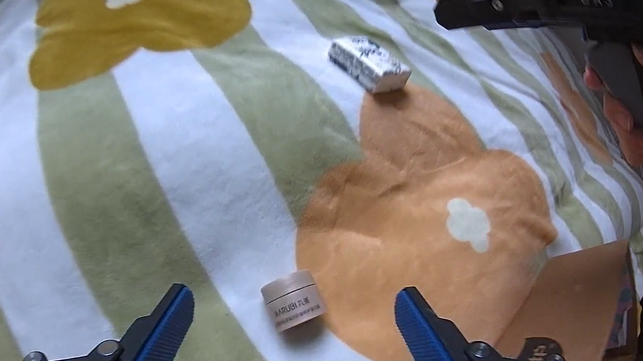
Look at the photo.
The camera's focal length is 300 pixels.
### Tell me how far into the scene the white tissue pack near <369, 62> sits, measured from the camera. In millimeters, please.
213 millimeters

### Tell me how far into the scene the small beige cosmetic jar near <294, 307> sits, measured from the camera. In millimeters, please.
157 millimeters

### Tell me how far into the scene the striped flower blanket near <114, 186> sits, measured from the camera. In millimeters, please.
142 millimeters

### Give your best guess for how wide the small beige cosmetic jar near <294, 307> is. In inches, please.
1.2 inches

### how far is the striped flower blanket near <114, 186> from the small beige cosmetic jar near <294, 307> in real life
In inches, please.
4.8 inches

